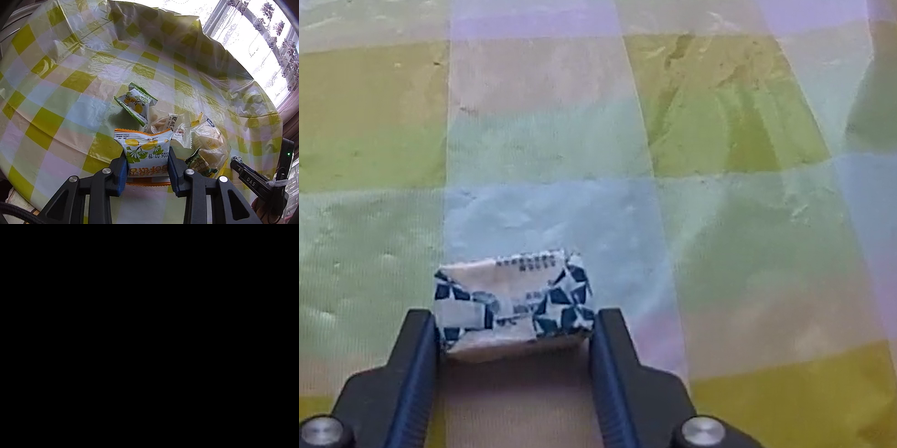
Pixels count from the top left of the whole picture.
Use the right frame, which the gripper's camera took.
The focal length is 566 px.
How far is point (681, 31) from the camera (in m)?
0.180
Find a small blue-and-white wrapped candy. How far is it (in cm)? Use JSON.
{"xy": [515, 306], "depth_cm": 11.8}
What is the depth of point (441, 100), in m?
0.166
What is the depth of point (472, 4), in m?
0.189
